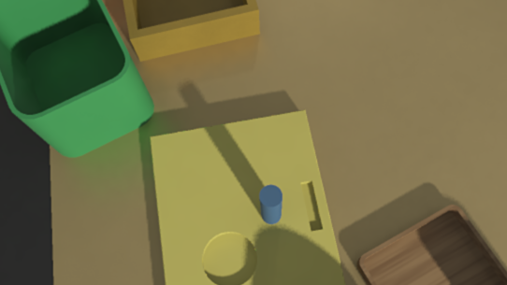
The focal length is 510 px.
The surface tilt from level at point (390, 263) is 0°.
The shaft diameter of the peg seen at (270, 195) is 1 cm.
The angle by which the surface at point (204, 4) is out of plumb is 90°.
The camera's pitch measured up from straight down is 21°.
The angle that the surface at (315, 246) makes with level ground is 0°.
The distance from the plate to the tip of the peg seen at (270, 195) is 4 cm.
